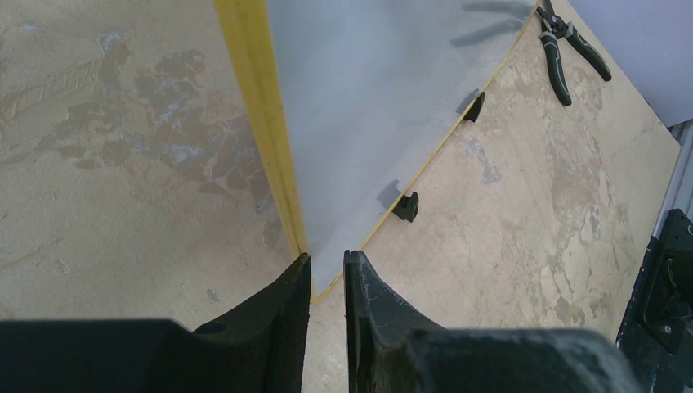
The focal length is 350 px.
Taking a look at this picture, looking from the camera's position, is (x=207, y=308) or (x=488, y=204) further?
(x=488, y=204)

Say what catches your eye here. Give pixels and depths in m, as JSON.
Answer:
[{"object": "board", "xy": [368, 98], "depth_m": 0.341}]

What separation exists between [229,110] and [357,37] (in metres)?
0.152

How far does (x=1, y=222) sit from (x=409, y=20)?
386 mm

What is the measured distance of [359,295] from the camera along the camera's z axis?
98 millimetres

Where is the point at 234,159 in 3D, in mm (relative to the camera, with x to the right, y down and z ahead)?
(-94, -32, 279)

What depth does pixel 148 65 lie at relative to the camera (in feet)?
0.882

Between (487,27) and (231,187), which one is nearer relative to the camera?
(231,187)

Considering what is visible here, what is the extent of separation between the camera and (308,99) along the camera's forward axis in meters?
0.315

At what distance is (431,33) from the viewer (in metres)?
0.391

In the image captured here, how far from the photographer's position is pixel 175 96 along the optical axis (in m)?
0.272

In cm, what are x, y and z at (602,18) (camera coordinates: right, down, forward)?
(40.4, -29.1, 55.8)

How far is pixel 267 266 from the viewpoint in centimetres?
27.1

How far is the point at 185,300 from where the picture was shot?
24.4 centimetres

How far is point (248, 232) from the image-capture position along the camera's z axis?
0.270m

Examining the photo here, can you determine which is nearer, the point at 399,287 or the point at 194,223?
the point at 194,223

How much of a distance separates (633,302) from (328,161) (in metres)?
0.421

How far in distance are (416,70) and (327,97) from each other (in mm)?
113
